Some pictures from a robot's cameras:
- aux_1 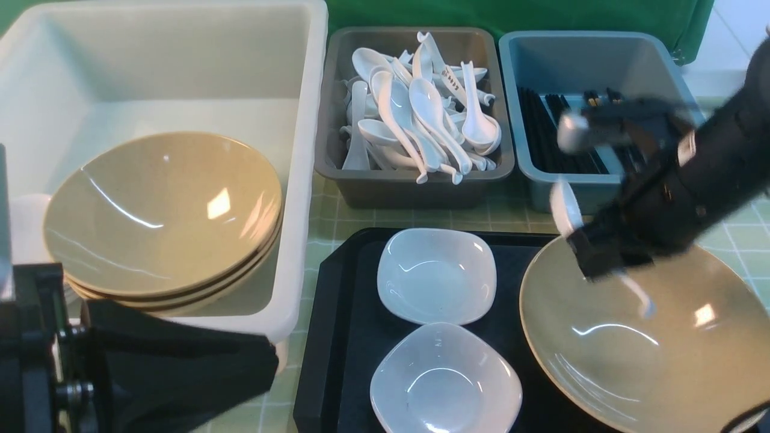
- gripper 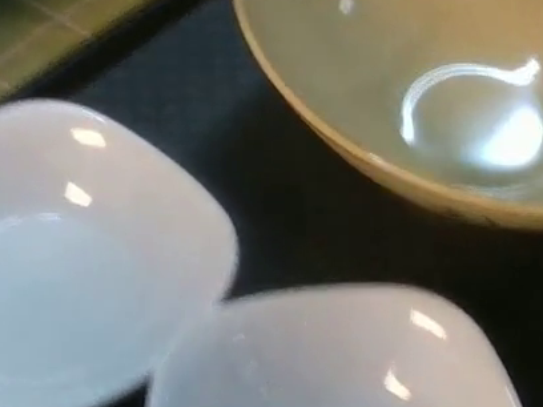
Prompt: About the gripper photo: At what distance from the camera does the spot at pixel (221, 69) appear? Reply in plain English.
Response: The depth is 542mm.

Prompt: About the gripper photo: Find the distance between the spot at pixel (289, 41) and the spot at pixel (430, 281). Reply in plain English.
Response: About 111mm apart.

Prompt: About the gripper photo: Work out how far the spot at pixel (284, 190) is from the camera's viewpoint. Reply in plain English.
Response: I'd estimate 500mm.

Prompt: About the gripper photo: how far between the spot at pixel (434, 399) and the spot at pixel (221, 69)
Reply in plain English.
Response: ~194mm

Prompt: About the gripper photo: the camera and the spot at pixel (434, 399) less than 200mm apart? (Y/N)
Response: N

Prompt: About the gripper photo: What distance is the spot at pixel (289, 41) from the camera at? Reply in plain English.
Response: Roughly 483mm from the viewpoint.

